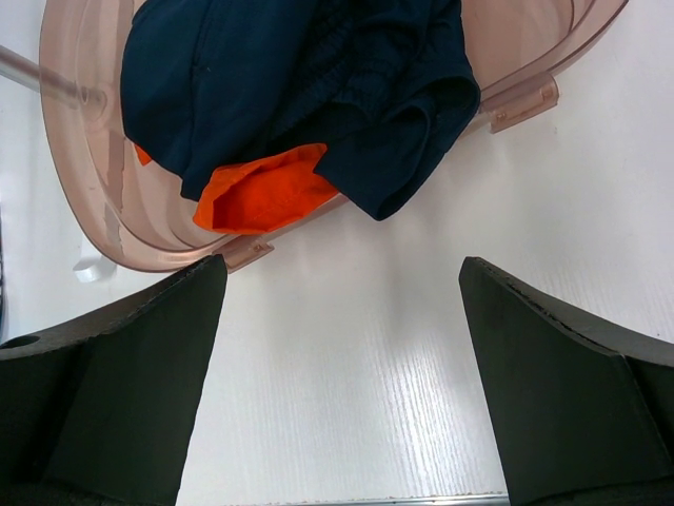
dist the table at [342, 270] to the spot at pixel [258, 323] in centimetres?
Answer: 9.0 centimetres
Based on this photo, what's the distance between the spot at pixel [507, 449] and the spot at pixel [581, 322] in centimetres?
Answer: 4.7 centimetres
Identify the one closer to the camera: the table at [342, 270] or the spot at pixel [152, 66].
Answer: the spot at pixel [152, 66]
